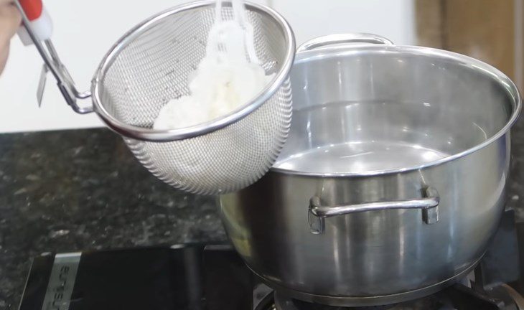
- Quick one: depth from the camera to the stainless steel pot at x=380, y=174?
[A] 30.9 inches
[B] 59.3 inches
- [A] 30.9 inches
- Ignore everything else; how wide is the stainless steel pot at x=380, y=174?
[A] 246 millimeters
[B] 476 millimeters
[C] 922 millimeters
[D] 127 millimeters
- [A] 246 millimeters
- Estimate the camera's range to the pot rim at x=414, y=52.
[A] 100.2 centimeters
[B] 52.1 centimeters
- [A] 100.2 centimeters
